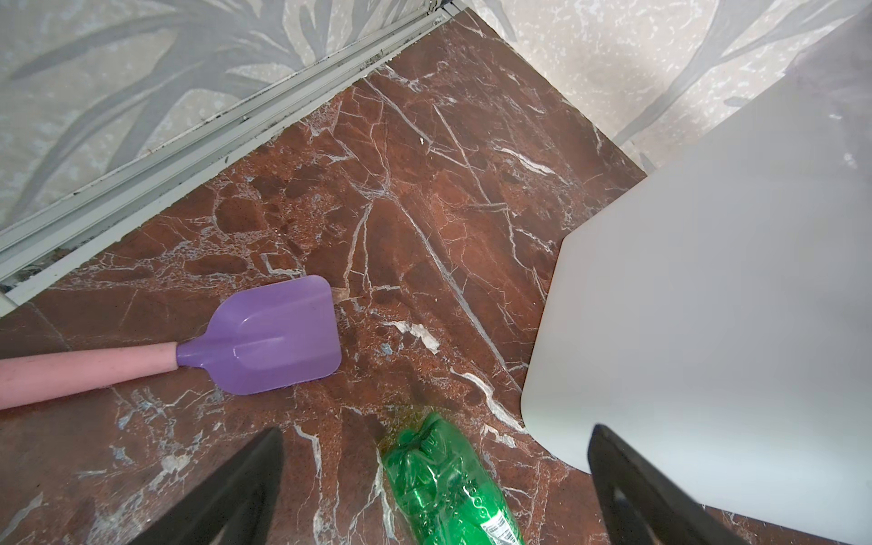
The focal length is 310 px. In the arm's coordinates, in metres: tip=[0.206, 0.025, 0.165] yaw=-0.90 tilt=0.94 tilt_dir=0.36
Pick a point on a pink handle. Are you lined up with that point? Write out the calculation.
Pink handle: at (110, 364)
Going straight down, the gripper lands at: (350, 428)
Gap right in the image ≈ -0.145 m
Gap up in the image ≈ 0.036 m
Image right, in the arm's axes = (cos(yaw), sin(yaw)) = (cos(-0.90), sin(-0.90)) = (0.622, -0.783)
Image up, in the arm's axes = (-sin(yaw), cos(yaw)) = (0.783, 0.622)
Move = gap right · image right + gap up · image up = -0.145 · (0.622, -0.783) + 0.036 · (0.783, 0.622) = (-0.062, 0.136) m
Goal = tip + move = (0.206, 0.025) + (-0.062, 0.136) = (0.144, 0.161) m
Length of the move = √((-0.062)² + 0.136²) = 0.149 m
Lined up (within 0.02 m)? 0.149 ≥ 0.02, so no
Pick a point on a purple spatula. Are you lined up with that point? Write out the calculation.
Purple spatula: at (268, 345)
Going straight down, the gripper lands at: (350, 428)
Gap right in the image ≈ -0.065 m
Gap up in the image ≈ 0.053 m
Image right, in the arm's axes = (cos(yaw), sin(yaw)) = (cos(-0.90), sin(-0.90)) = (0.622, -0.783)
Image up, in the arm's axes = (-sin(yaw), cos(yaw)) = (0.783, 0.622)
Move = gap right · image right + gap up · image up = -0.065 · (0.622, -0.783) + 0.053 · (0.783, 0.622) = (0.001, 0.084) m
Goal = tip + move = (0.206, 0.025) + (0.001, 0.084) = (0.207, 0.109) m
Length of the move = √(0.001² + 0.084²) = 0.084 m
Lined up (within 0.02 m)? 0.084 ≥ 0.02, so no
